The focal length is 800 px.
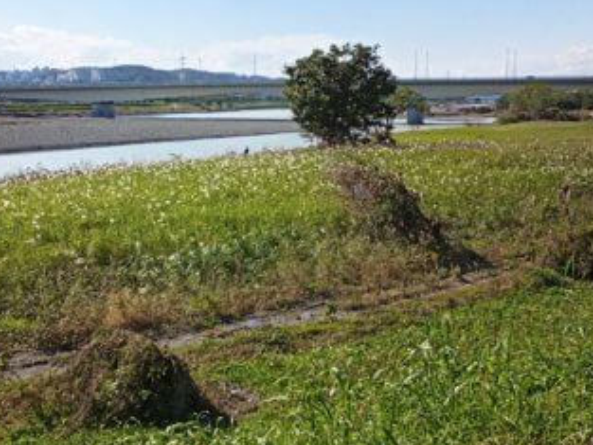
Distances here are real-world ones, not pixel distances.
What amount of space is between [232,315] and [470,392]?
25.7 feet

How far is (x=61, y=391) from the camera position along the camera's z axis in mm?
9206

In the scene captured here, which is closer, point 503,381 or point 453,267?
point 503,381

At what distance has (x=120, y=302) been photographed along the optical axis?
13.7m

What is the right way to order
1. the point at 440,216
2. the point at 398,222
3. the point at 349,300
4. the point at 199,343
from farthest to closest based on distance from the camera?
the point at 440,216, the point at 398,222, the point at 349,300, the point at 199,343

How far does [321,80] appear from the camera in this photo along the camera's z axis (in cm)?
5162

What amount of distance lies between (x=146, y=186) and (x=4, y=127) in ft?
167

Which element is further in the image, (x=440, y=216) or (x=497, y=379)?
(x=440, y=216)

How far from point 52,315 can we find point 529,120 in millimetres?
69662

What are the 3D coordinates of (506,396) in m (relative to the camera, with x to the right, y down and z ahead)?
(1.64, 1.37, 6.46)

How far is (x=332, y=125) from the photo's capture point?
52554 millimetres

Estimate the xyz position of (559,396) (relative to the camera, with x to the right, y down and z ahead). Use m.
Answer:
(2.07, 1.38, 6.53)

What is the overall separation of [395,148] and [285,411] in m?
36.9

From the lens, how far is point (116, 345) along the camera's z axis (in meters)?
9.13

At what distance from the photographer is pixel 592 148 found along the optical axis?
43.0m

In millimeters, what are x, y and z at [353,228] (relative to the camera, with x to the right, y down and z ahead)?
(1388, 136, 20138)

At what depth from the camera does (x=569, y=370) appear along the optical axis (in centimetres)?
718

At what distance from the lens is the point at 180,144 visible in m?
68.3

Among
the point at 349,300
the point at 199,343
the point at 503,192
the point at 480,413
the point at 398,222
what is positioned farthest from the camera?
the point at 503,192

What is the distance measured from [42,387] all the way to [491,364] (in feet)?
17.6

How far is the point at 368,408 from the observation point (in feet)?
21.6

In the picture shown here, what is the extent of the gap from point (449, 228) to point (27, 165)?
3500 centimetres
